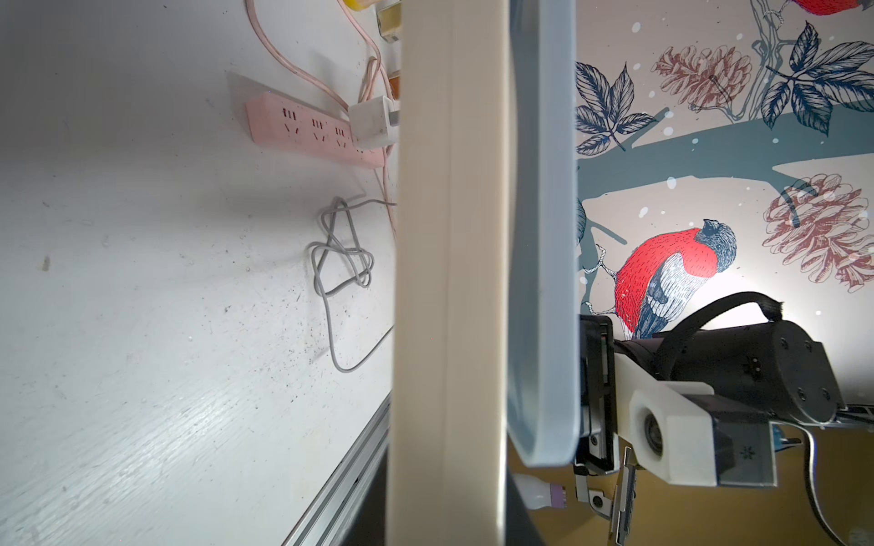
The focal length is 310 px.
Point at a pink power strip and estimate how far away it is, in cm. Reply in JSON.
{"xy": [287, 126], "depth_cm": 31.7}
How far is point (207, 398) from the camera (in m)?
0.25
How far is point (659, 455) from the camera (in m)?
0.15
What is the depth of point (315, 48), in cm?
40.9
